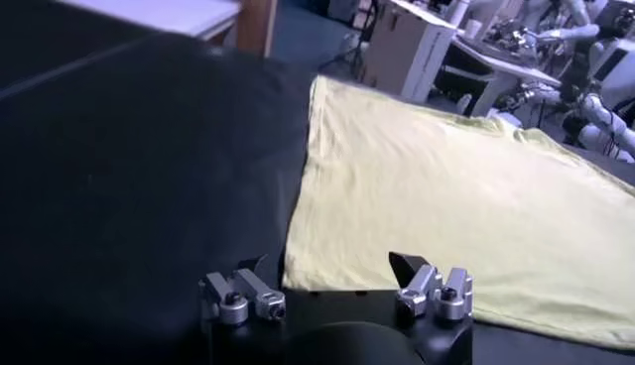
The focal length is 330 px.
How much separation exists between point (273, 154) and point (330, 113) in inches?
6.16

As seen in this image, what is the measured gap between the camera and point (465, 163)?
1.531 ft

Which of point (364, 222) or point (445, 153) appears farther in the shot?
point (445, 153)

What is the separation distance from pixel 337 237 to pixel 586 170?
50.2 cm

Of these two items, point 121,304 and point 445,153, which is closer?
point 121,304

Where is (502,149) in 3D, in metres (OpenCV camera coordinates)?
(0.306, -0.057, 0.538)

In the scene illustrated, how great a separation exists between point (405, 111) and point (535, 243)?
309mm

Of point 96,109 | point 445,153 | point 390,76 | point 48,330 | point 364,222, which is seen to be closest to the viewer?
point 48,330

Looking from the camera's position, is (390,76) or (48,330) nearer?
(48,330)

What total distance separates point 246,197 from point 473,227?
24.1 centimetres

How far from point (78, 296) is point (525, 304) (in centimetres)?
34.2

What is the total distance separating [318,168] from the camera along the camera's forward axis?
0.38 metres

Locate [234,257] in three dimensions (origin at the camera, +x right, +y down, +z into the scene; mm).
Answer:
(-66, 58, 258)

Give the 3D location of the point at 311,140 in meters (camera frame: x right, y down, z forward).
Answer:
(-0.009, -0.057, 0.429)

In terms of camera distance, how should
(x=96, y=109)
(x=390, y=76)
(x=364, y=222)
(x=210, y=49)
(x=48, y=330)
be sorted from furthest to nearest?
(x=390, y=76), (x=210, y=49), (x=96, y=109), (x=364, y=222), (x=48, y=330)

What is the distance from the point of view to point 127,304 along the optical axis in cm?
21.1

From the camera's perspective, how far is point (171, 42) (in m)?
0.63

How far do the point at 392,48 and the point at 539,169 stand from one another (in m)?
1.00

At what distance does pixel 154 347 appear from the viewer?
0.19 m

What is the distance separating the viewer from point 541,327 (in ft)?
0.86

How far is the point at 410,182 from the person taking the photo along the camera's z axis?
0.39 meters

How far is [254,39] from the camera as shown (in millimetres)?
1088

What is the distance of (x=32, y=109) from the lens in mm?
362
